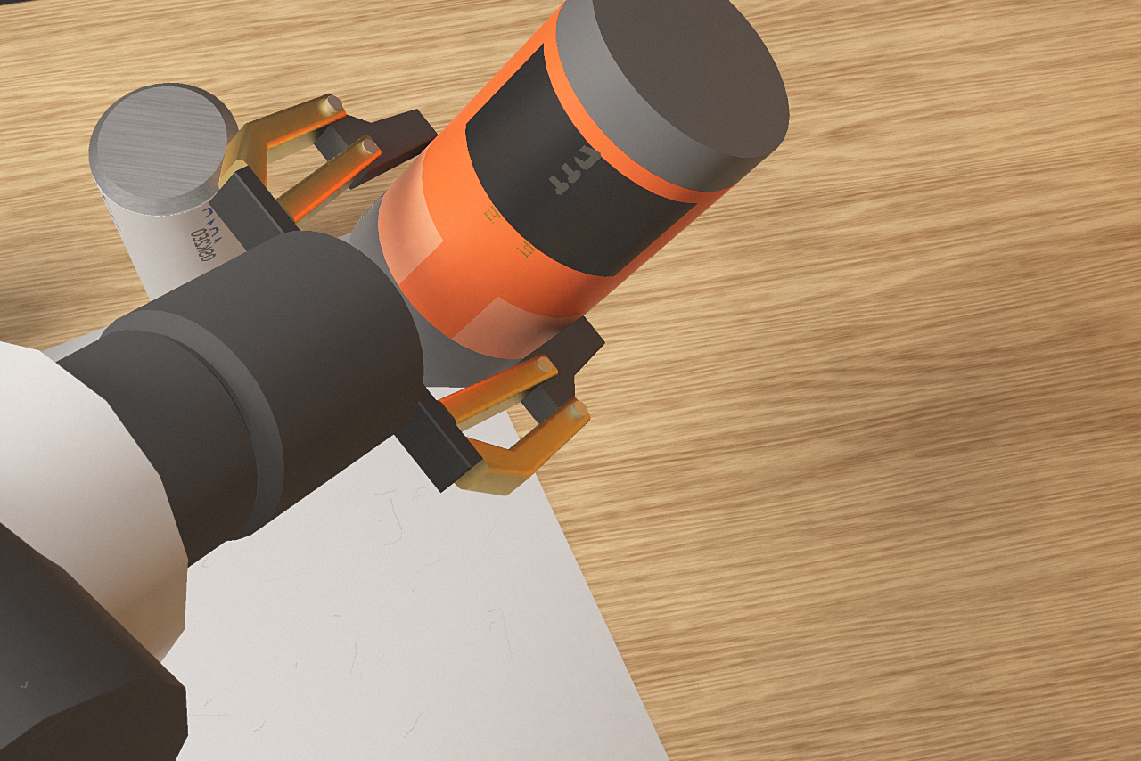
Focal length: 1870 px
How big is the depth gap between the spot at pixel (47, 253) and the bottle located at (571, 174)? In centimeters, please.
31.6 centimeters

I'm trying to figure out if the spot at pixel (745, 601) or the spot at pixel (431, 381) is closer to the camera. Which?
The spot at pixel (431, 381)

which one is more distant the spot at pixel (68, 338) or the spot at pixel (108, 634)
The spot at pixel (68, 338)

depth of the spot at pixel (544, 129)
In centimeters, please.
46.6 centimeters

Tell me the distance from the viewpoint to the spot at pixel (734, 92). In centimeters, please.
47.3 centimeters

